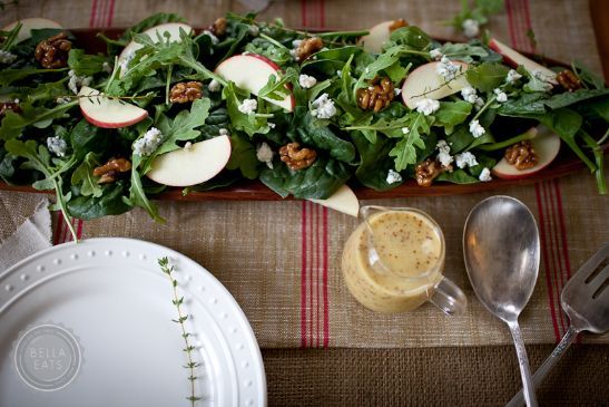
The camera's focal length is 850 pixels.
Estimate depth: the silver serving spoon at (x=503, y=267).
~684 millimeters
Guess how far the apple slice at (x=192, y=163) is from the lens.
~656 millimeters
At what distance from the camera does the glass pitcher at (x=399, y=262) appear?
~645 millimeters
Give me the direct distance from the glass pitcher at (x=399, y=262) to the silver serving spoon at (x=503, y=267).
~97 millimeters
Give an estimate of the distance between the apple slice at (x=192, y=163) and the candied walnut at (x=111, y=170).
~62 millimeters
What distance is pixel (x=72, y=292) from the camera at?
~662 millimeters
